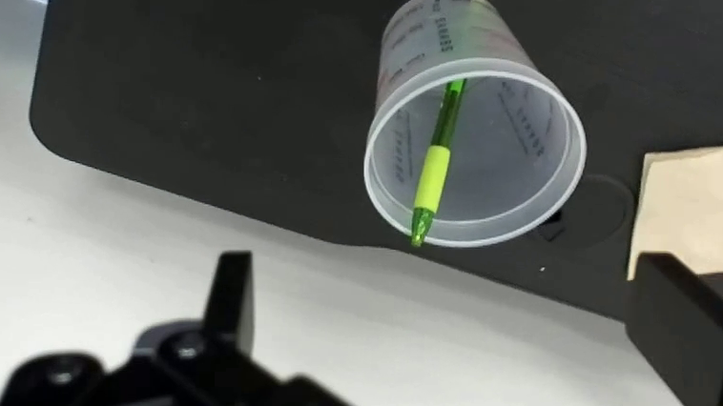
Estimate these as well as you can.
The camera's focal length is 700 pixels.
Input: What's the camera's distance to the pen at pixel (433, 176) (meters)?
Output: 0.321
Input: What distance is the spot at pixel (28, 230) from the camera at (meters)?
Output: 0.528
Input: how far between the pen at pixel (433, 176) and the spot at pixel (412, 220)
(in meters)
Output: 0.022
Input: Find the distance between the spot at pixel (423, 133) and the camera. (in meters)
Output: 0.377
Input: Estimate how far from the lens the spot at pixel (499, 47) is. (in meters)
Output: 0.296
